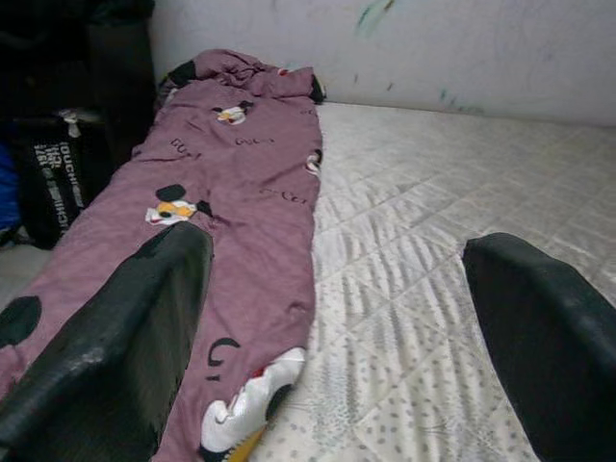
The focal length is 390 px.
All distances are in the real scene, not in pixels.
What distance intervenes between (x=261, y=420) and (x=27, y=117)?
1038 millimetres

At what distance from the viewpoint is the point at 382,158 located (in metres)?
1.002

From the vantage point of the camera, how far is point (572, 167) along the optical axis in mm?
1060

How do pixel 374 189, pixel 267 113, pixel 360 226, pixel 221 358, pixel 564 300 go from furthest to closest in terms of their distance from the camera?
pixel 267 113
pixel 374 189
pixel 360 226
pixel 221 358
pixel 564 300

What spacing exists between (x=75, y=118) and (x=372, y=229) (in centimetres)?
84.7

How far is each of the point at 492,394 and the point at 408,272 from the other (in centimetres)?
22.3

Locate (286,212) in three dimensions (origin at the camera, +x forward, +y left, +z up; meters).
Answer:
(0.718, 0.039, 0.027)

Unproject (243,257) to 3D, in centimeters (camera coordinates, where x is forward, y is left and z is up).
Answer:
(61.0, 10.1, -4.8)

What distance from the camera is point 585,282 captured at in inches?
2.80

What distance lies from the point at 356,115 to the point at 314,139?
0.321 meters

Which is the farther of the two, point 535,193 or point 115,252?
point 535,193

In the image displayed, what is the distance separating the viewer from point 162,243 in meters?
0.083

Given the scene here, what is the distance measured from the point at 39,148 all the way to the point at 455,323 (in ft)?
3.701

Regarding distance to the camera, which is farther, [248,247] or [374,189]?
[374,189]

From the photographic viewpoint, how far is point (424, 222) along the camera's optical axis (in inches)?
30.50

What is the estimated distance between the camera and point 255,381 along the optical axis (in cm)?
39.1

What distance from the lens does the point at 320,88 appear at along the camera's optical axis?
4.174 ft

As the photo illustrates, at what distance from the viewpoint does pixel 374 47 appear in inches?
49.80

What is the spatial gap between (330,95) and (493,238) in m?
1.337

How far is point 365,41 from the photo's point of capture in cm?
125.6

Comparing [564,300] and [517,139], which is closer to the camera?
[564,300]

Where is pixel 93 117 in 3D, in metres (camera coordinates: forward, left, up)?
(1.043, 0.571, 0.291)

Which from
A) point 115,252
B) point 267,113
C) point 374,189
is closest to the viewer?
point 115,252
